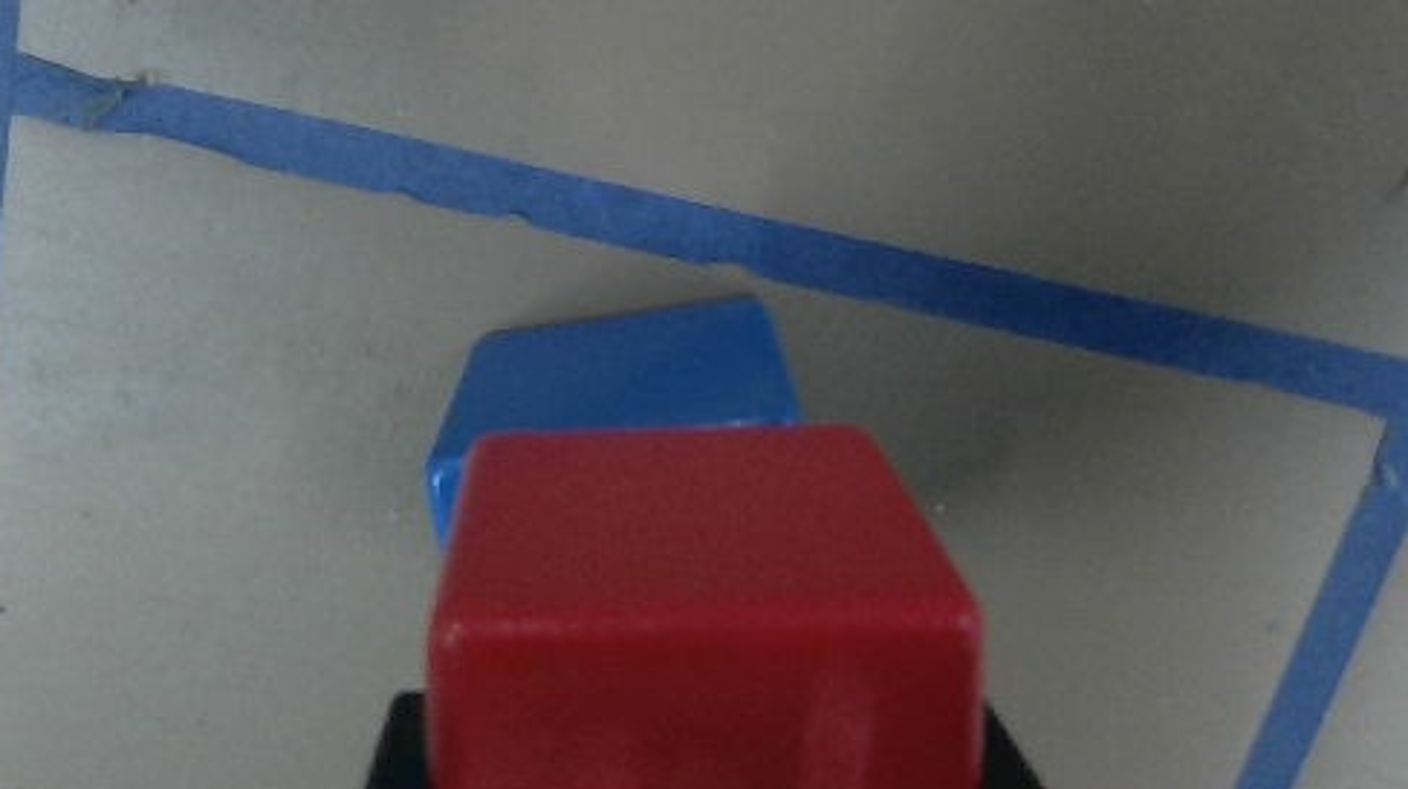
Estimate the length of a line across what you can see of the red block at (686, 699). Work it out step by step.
True span ~ 4.9 cm
Edges: (429, 699), (981, 699)
Span in pixels = 981 - 429 = 552 px
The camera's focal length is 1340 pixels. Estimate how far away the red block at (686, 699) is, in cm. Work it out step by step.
Depth = focal length * true span / span in pixels = 1340 * 4.9 / 552 = 11.9 cm
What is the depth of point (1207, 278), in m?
0.212
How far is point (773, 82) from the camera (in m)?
0.205
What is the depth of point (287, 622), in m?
0.236
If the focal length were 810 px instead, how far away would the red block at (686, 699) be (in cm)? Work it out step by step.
Depth = focal length * true span / span in pixels = 810 * 4.9 / 552 = 7.2 cm
